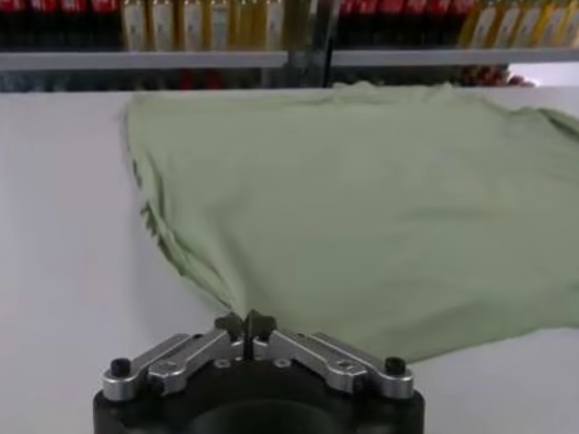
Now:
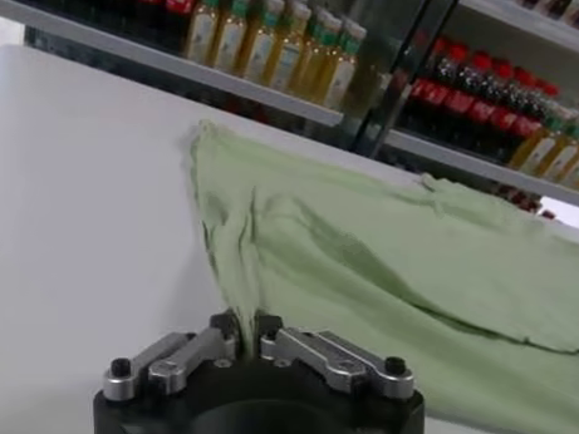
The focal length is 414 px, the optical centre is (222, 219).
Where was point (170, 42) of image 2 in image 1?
[109, 40]
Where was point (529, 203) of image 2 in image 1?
[493, 75]
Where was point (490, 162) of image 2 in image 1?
[441, 49]
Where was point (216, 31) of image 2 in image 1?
[147, 17]
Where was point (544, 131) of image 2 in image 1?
[482, 2]
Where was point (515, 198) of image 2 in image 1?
[479, 75]
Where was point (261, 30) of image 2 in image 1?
[187, 1]
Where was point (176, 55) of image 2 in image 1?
[119, 51]
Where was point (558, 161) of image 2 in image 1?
[504, 27]
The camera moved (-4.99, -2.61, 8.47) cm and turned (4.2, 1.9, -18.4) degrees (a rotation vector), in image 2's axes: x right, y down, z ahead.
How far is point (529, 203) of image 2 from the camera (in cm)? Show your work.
Same point in image 1: (493, 75)
Lens distortion: small
Corrected for the turn = (493, 75) rotated by (-4.2, -1.9, 18.4) degrees = (496, 197)
Parallax in x = 496 - 529 = -33 px
Pixels from centre = 496 - 222 = 274 px
Depth = (focal length * move right - pixels from centre * move ahead) / parallax = (414 * (-4.99) - 274 * 8.47) / (-33) = (-2065.86 - 2320.78) / (-33) = -4386.64 / (-33) = 132.9 cm
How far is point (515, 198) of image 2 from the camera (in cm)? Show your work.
Same point in image 1: (479, 75)
Lens distortion: small
Corrected for the turn = (479, 75) rotated by (-4.2, -1.9, 18.4) degrees = (483, 193)
Parallax in x = 483 - 515 = -32 px
Pixels from centre = 483 - 222 = 261 px
Depth = (focal length * move right - pixels from centre * move ahead) / parallax = (414 * (-4.99) - 261 * 8.47) / (-32) = (-2065.86 - 2210.67) / (-32) = -4276.53 / (-32) = 133.6 cm
